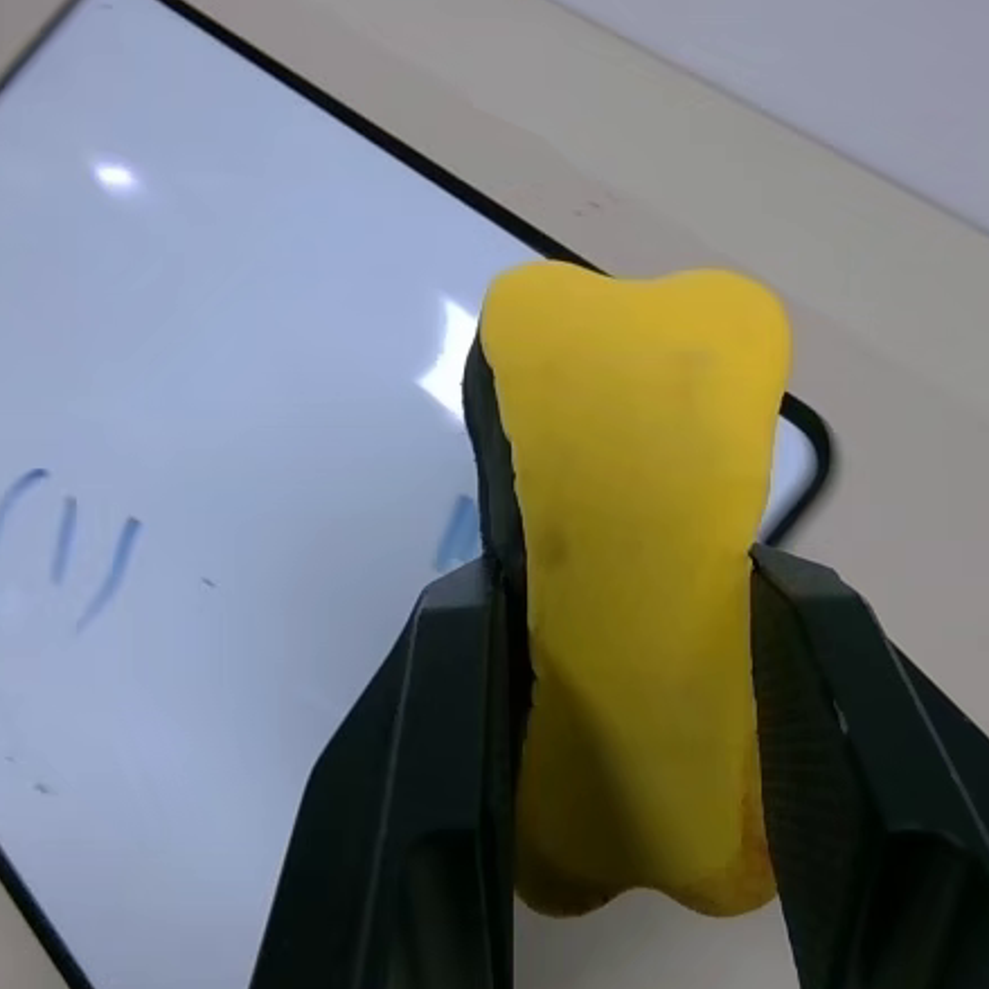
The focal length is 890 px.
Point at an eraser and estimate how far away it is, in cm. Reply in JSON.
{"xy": [638, 573], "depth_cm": 9.0}
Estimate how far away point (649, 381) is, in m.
0.097
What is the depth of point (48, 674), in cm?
23.8
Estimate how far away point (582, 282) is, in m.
0.102
